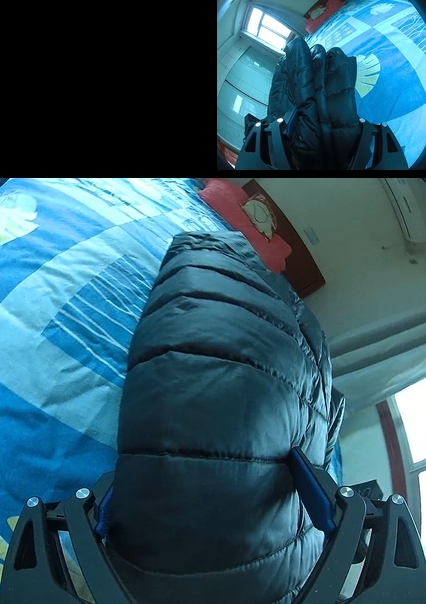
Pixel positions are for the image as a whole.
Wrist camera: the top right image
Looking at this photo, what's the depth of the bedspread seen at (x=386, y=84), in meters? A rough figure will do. It's 0.09 meters away.
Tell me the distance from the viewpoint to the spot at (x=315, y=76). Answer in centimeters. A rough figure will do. Roughly 11 centimeters from the viewpoint.
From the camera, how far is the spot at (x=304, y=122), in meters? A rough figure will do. Roughly 0.09 meters from the viewpoint.
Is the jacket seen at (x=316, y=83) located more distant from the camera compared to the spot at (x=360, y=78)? no
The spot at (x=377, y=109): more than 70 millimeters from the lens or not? yes
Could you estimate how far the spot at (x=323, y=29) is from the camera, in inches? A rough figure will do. 23 inches from the camera.
